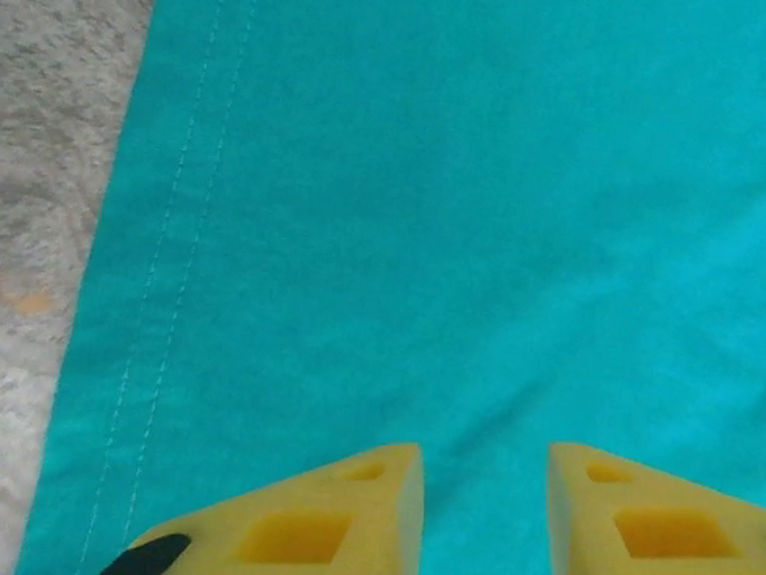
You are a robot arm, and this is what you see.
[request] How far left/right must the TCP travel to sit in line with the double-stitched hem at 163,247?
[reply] Left 64mm.
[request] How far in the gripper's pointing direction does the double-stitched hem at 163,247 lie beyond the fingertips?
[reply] 41mm.
